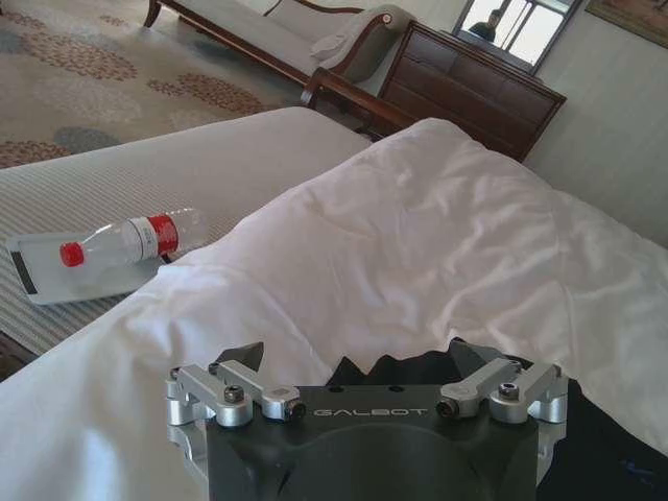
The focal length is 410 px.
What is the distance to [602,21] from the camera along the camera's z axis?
2.761 meters

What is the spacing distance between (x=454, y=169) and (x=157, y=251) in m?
0.796

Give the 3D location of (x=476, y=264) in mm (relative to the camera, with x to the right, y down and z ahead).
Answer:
(235, 13, 684)

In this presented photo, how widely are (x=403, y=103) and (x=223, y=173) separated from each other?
7.716 feet

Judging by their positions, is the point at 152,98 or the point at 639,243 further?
the point at 152,98

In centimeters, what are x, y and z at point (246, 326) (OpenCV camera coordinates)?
(-7.3, 5.7, 34.1)

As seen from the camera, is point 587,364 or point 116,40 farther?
point 116,40

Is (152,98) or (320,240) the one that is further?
(152,98)

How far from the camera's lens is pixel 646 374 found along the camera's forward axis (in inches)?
24.44

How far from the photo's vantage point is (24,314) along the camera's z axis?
0.480m

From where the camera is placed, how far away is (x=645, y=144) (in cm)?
294.6

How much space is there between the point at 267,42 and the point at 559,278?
286.0 cm

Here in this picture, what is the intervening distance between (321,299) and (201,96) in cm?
246.7

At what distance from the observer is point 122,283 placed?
56.9 cm

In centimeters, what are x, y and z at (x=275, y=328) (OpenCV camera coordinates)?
(-5.2, 6.2, 36.0)

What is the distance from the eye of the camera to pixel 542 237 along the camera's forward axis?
2.960 ft

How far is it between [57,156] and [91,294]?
4.276 feet

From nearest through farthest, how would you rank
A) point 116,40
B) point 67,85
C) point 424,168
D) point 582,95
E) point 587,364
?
1. point 587,364
2. point 424,168
3. point 67,85
4. point 116,40
5. point 582,95

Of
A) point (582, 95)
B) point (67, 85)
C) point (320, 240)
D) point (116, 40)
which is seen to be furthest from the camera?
point (582, 95)

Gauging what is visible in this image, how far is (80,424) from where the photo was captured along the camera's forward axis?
0.770 ft

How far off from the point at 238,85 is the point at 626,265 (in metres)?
2.719

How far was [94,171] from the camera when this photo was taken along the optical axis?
0.764 m

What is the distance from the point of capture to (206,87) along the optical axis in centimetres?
268.1
